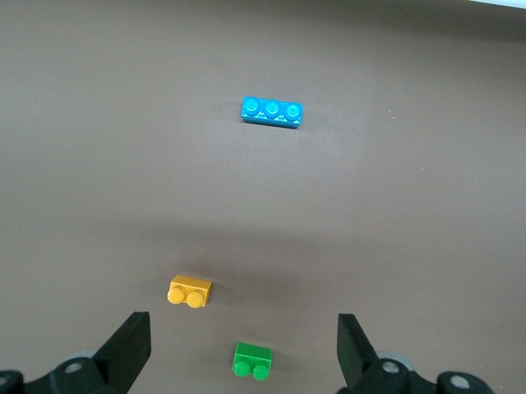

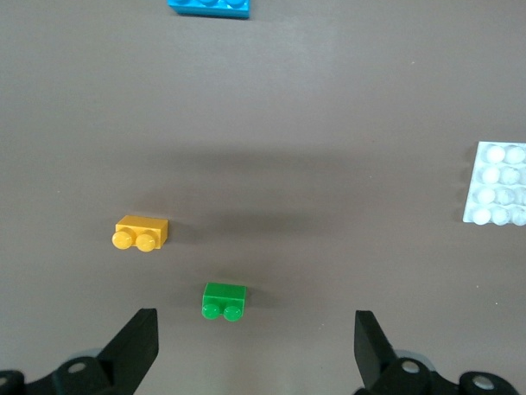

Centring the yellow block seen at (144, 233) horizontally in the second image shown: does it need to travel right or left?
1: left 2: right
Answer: 2
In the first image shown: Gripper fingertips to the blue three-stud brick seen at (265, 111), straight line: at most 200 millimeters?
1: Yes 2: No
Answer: 2
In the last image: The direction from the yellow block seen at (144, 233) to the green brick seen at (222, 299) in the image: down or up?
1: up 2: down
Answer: 2
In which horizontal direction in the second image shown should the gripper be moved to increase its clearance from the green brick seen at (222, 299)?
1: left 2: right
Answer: 2
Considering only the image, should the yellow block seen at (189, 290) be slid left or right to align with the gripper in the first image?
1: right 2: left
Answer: 1
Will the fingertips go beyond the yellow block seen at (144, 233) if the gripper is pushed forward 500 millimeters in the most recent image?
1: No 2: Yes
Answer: 2
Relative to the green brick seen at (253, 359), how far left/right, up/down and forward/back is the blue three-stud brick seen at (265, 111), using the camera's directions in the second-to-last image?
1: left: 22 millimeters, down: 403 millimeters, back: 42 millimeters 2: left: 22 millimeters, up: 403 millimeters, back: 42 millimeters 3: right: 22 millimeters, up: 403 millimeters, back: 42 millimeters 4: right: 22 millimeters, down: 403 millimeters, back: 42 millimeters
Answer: 3
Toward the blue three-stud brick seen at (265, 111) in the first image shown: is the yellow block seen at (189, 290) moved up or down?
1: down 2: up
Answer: 2
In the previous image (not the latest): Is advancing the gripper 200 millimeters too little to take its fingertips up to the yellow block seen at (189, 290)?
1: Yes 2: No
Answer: 1
